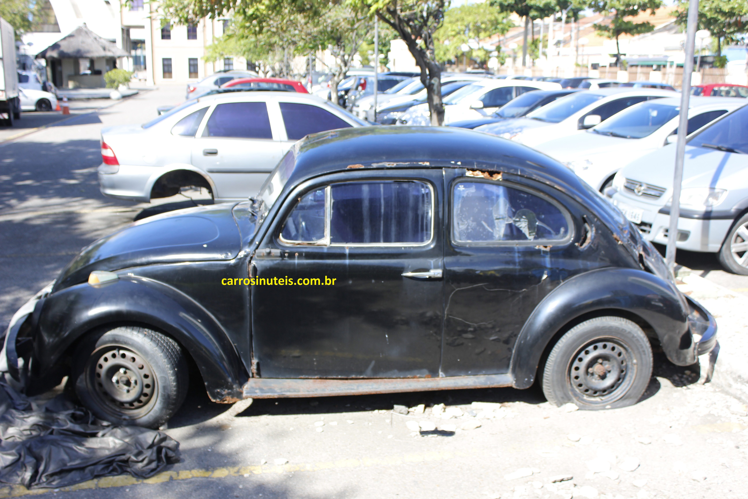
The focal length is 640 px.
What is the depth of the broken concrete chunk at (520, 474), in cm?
350.4
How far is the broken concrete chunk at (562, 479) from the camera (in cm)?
345.1
